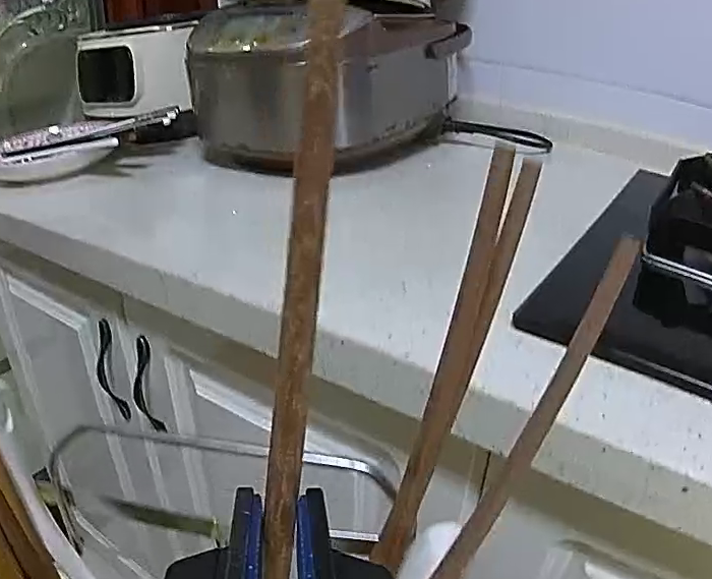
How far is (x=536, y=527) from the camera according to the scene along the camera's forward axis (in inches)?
15.05

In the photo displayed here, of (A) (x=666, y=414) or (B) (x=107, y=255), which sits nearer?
(A) (x=666, y=414)

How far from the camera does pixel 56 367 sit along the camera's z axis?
75.6cm

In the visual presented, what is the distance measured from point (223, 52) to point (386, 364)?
16.30 inches

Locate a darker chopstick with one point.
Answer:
[303, 276]

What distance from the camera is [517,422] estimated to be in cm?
32.7

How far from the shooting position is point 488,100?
88.4 cm

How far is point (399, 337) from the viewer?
0.38m

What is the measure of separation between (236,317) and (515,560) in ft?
0.86

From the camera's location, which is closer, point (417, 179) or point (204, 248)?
point (204, 248)

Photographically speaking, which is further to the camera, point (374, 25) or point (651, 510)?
point (374, 25)

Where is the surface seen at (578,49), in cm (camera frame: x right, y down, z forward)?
(30.8, -33.0, 77.7)

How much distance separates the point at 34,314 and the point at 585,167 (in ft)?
2.36

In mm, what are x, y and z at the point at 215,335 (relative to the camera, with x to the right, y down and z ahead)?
(-115, 37, 505)

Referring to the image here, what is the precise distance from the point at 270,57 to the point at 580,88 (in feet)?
1.46

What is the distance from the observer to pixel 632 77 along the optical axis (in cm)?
74.9

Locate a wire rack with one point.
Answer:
[222,459]

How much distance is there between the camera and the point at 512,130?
848mm

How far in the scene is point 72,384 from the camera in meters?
0.74
